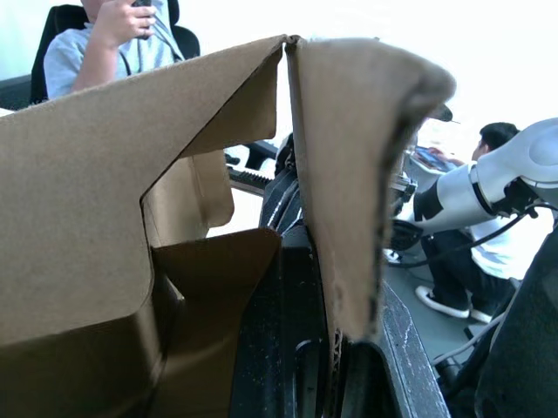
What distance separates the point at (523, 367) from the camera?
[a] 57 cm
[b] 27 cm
[b]
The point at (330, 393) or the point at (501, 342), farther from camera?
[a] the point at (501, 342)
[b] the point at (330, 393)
[a]
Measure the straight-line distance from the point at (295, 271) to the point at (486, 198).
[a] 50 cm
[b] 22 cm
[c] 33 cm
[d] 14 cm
[c]
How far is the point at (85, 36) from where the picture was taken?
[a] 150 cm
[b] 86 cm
[b]
